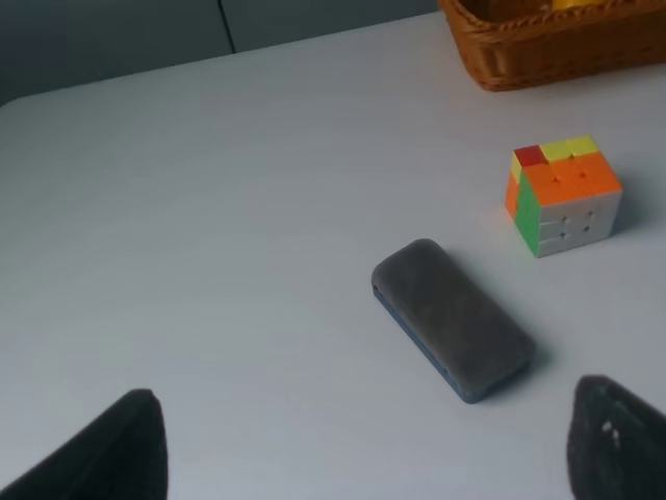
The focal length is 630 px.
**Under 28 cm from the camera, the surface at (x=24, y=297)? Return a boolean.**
False

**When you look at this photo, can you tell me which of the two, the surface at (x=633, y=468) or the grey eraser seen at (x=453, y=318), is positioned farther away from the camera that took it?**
The grey eraser seen at (x=453, y=318).

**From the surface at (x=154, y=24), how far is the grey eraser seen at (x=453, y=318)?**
44.9 cm.

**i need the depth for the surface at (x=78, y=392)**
43.1 cm.

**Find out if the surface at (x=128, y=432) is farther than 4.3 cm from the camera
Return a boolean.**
True

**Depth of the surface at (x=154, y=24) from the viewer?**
64.7 cm.

